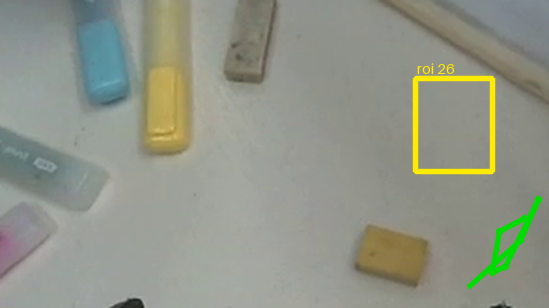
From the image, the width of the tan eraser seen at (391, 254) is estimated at 34mm.
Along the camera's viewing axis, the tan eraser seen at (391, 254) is 360mm out.
